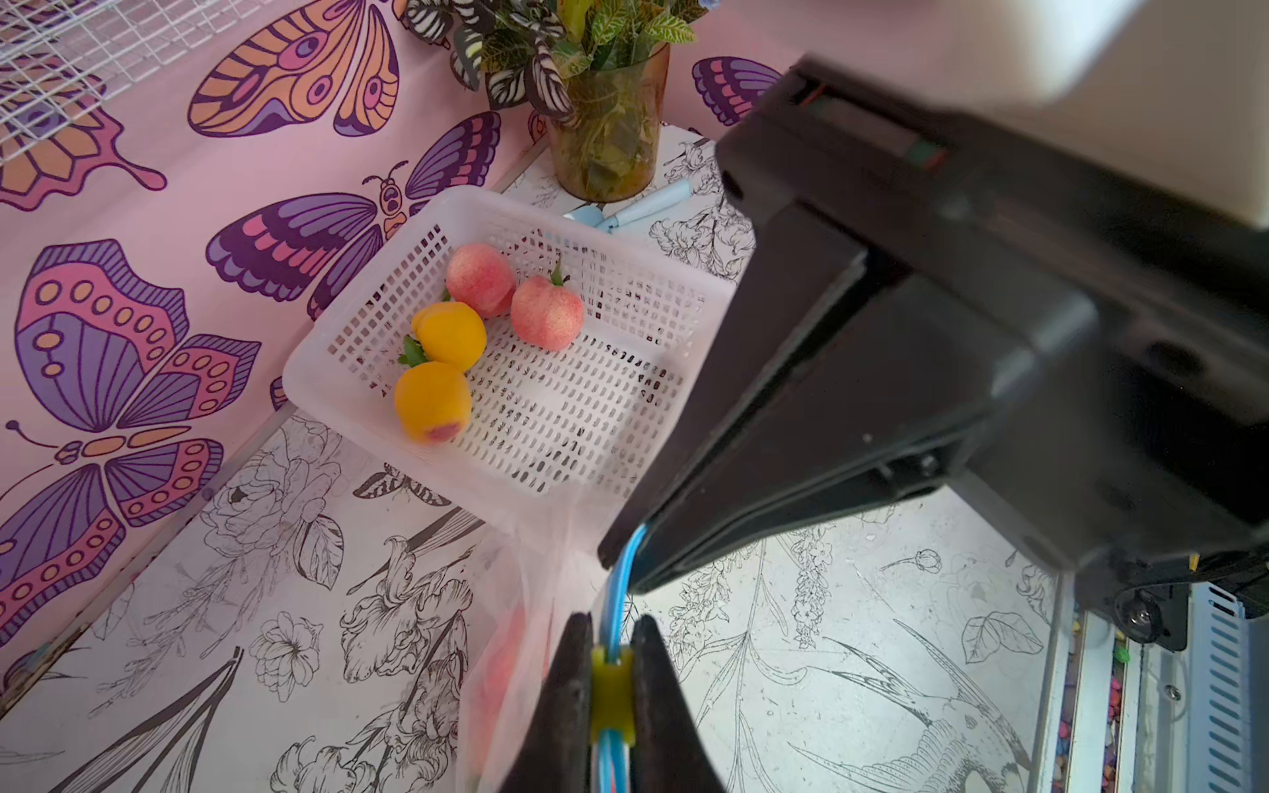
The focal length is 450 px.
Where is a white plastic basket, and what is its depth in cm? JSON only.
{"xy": [575, 414], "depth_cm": 46.3}
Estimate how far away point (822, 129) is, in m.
0.087
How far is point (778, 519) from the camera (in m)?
0.107
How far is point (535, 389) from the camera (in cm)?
47.6
